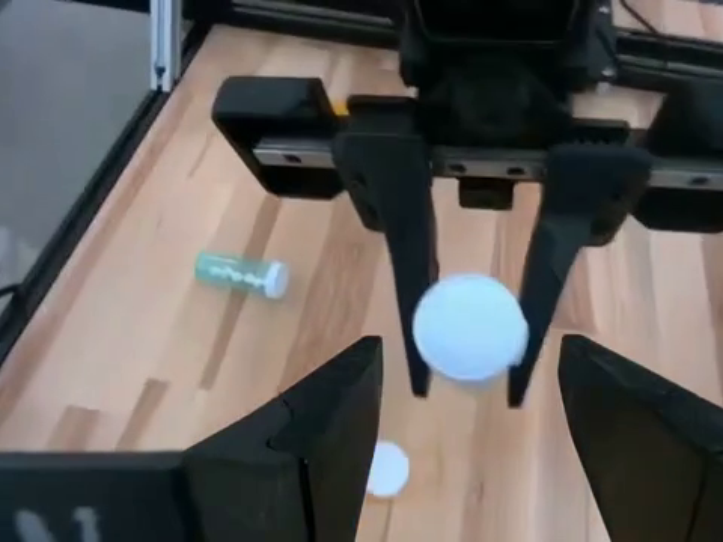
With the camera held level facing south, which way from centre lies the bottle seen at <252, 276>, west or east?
East
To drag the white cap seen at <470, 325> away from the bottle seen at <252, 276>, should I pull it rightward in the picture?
Yes
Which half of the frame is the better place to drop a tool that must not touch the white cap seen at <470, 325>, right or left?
Left
